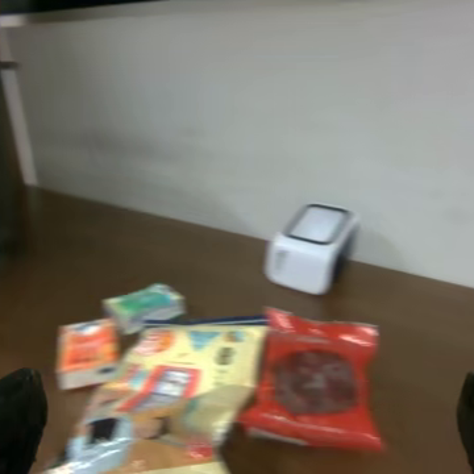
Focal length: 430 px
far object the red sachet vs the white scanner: the white scanner
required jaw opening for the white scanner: 3.8 in
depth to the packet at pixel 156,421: 11.2 in
